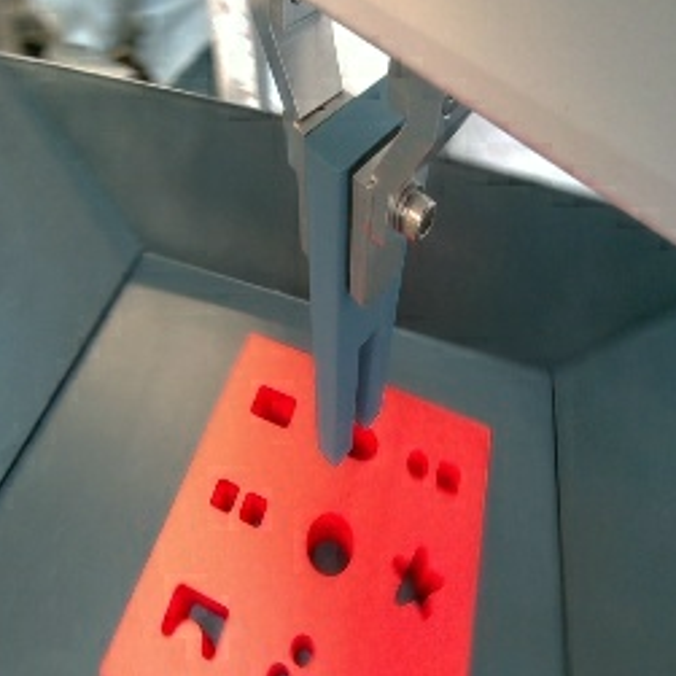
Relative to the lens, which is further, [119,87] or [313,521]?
[119,87]

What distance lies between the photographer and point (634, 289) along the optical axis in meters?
0.390

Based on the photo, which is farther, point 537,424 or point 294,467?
point 537,424

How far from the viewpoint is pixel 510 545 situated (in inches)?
14.66

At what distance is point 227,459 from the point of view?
0.341 m

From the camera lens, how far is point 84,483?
1.230ft

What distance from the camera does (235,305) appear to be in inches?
18.80

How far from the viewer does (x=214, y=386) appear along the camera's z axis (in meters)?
0.428

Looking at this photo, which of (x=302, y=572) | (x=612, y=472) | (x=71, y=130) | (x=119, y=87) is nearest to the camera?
(x=302, y=572)

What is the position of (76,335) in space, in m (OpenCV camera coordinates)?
(-0.276, -0.002, 0.435)

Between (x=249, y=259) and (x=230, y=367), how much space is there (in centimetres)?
9.9

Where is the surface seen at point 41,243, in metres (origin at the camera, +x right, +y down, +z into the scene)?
(-0.307, -0.073, 0.425)

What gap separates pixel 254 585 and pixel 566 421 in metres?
0.318

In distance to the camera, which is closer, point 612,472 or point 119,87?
point 612,472

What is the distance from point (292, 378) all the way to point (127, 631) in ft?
0.616

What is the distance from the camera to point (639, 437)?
1.182ft

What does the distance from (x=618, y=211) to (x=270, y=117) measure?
1.040 ft

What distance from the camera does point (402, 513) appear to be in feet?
1.080

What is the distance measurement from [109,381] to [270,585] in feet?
0.807

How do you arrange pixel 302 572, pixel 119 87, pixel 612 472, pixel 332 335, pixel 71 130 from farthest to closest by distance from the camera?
pixel 71 130
pixel 119 87
pixel 612 472
pixel 302 572
pixel 332 335

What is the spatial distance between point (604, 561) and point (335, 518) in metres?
0.219

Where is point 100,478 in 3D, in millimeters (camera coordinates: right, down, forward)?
(-217, 96, 378)

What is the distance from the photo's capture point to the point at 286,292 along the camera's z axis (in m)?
0.487
